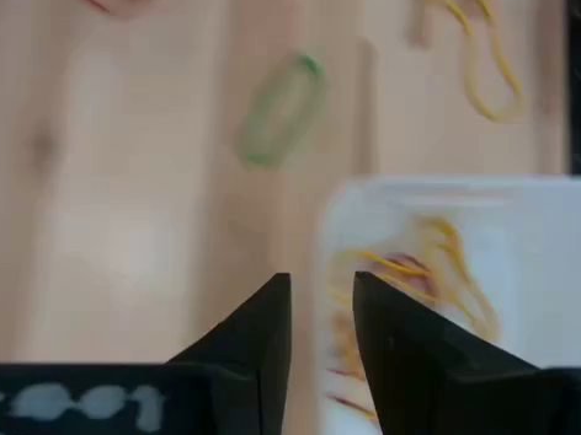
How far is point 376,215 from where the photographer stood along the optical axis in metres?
0.243

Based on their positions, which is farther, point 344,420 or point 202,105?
point 202,105

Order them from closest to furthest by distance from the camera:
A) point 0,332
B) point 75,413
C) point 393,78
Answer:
point 75,413
point 0,332
point 393,78

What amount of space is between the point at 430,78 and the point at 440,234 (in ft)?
0.338

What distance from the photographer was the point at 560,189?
176 mm

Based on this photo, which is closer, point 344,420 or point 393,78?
point 344,420

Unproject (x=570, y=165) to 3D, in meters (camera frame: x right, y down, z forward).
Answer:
(0.185, -0.035, 0.261)

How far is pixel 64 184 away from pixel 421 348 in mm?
232

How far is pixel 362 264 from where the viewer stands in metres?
0.237

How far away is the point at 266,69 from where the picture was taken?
9.95 inches

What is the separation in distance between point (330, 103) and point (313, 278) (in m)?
0.110

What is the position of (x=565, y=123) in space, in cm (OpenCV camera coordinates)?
(18.4, -6.3, 26.4)

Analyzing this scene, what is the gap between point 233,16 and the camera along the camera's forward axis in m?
0.256

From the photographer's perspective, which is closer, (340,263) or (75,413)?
(75,413)

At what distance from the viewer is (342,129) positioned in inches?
9.90

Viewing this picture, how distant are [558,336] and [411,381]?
228mm

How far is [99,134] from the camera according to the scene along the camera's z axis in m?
0.239

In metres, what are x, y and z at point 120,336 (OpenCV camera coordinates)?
(-0.097, 0.068, 0.225)

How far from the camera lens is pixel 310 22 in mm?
259

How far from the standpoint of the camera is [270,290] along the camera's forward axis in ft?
0.300

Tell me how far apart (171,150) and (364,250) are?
13.1 centimetres

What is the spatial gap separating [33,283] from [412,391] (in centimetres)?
22.9

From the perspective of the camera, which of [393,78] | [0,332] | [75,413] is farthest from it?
[393,78]
